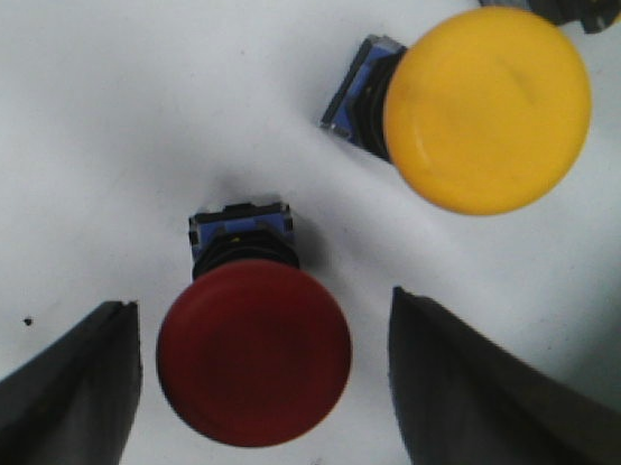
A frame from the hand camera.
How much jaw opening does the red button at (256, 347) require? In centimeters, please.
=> 4 centimetres.
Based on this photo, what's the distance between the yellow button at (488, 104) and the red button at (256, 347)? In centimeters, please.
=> 6 centimetres.
